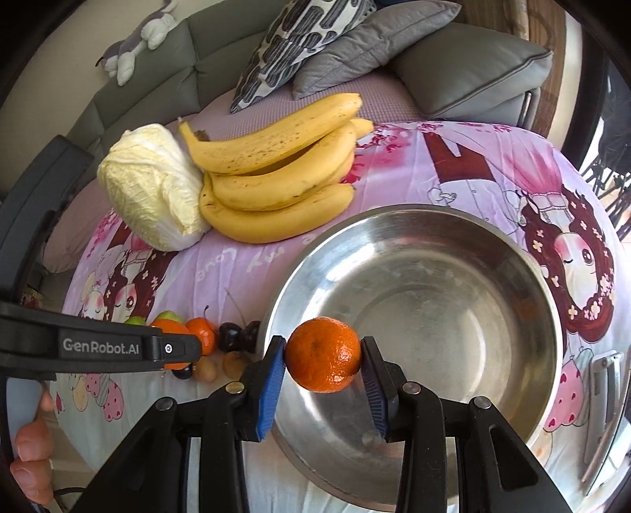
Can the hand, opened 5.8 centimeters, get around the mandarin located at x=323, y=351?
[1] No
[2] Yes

2

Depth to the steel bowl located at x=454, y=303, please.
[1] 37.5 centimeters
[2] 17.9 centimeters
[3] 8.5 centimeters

2

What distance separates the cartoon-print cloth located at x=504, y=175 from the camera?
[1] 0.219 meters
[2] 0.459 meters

1

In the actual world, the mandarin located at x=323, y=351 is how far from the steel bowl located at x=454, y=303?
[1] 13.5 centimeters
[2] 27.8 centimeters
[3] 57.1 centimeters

1

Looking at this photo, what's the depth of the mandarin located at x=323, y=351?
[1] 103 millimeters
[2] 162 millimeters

1

